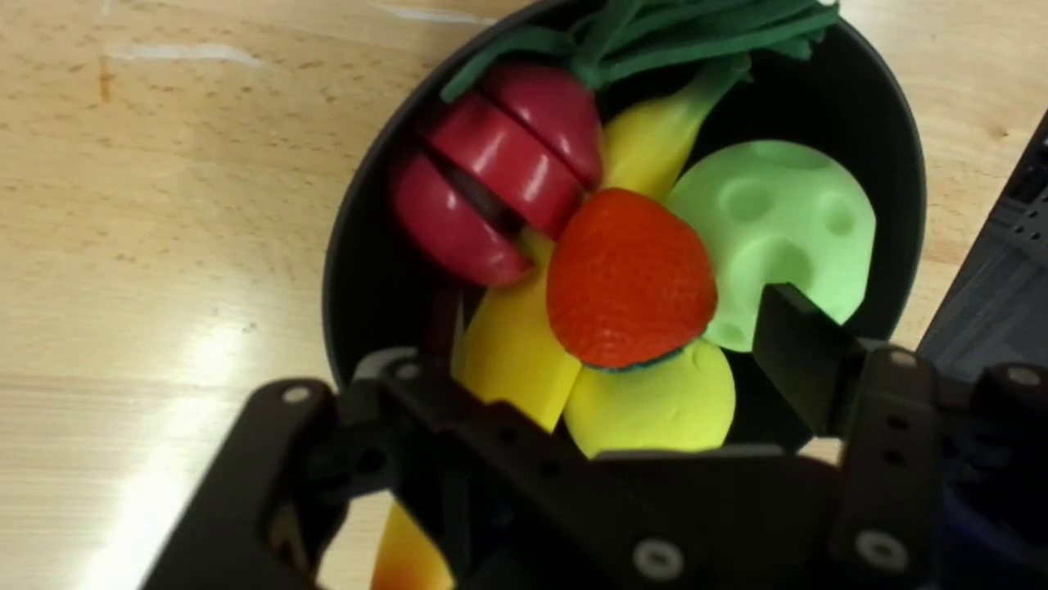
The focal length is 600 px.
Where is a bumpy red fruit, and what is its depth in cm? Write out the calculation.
Pixel: (631, 288)
Edges: (578, 357), (677, 219)
Size in the image = √((677 - 578)² + (357 - 219)²) = 170 px
Real size ≈ 4.5 cm
Distance = focal length · real size / size in the image = 600 · 4.5 / 170 = 15.9 cm
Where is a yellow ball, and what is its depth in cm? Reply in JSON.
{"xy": [660, 406], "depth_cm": 17.7}
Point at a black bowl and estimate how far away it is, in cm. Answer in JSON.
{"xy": [824, 103], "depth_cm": 17.2}
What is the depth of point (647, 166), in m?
0.17
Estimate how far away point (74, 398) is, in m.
0.22
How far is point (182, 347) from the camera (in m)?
0.22
